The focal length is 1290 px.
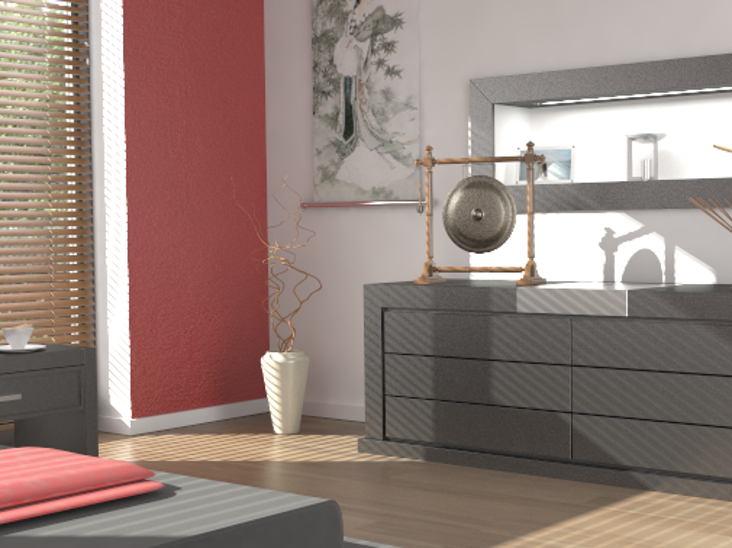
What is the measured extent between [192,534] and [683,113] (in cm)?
311

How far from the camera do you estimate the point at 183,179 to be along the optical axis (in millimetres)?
5285

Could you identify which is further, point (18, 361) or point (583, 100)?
point (583, 100)

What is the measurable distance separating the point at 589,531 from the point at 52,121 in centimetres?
274

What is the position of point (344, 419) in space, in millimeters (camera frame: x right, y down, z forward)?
(-92, 615, 5413)

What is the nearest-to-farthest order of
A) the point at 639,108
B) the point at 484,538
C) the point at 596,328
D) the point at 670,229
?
the point at 484,538 → the point at 596,328 → the point at 670,229 → the point at 639,108

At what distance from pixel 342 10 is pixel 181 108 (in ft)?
2.55

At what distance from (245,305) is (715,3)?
92.4 inches

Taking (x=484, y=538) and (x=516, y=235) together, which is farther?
(x=516, y=235)

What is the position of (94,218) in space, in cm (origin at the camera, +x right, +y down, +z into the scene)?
(-109, -22, 518)

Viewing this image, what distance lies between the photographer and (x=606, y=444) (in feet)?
13.2

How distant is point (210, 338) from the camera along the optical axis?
541cm

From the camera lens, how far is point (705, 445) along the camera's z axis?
3.80 m

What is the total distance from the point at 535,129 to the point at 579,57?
0.48 m

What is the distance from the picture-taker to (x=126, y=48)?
199 inches

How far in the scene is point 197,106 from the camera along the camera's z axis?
534 cm

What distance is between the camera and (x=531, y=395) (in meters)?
4.18

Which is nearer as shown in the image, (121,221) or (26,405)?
(26,405)

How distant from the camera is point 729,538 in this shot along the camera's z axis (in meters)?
3.30

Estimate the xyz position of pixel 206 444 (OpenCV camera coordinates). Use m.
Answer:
(-0.60, 0.64, 4.84)

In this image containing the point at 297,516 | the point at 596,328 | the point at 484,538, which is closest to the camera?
the point at 297,516

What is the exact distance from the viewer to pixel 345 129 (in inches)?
210

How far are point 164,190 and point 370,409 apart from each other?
131 cm
